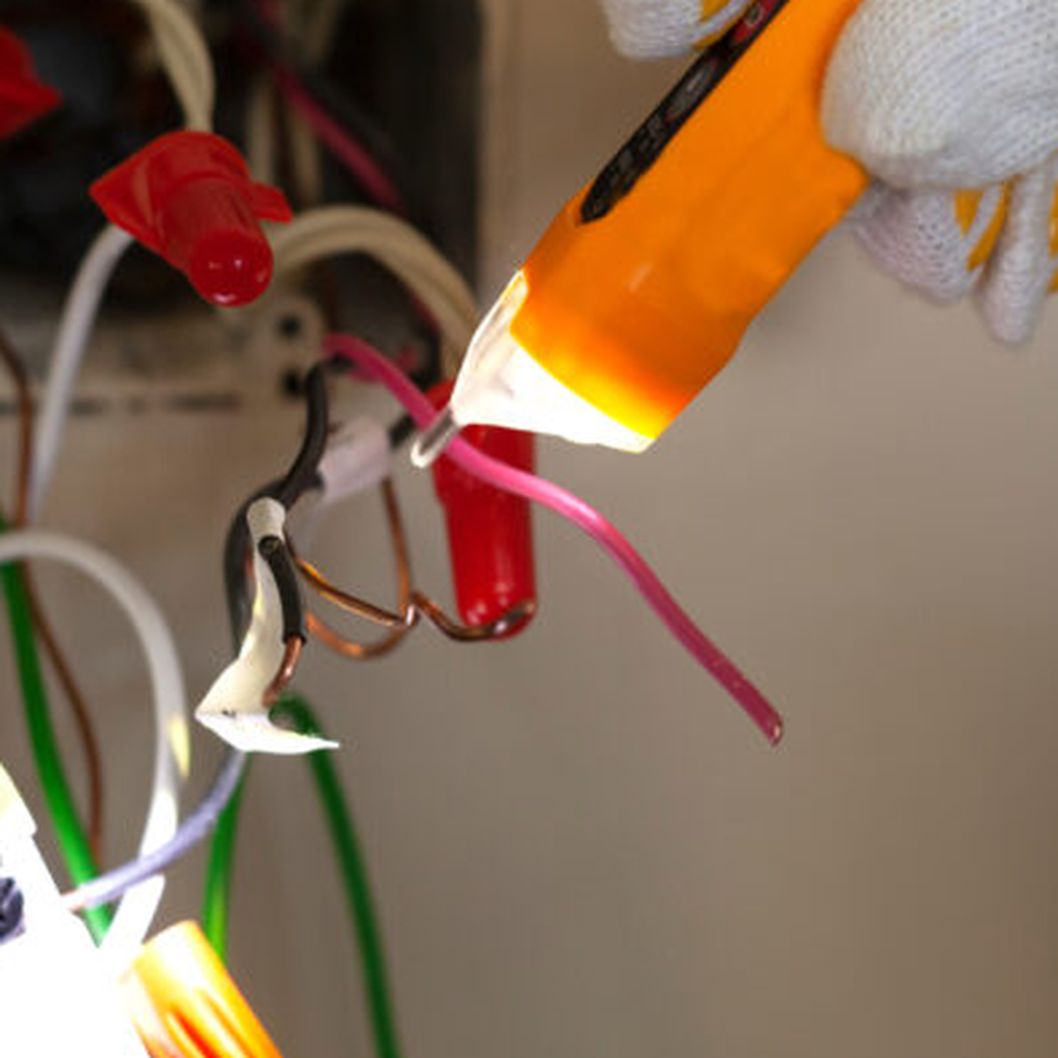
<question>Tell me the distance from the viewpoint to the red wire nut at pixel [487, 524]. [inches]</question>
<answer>9.9 in</answer>
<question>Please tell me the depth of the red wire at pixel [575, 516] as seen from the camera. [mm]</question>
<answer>240 mm</answer>
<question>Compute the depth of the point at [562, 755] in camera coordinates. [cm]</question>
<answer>32.9 cm</answer>
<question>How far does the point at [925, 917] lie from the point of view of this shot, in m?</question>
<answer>0.331 m</answer>
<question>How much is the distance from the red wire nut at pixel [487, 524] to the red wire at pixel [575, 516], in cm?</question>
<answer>1.5 cm</answer>
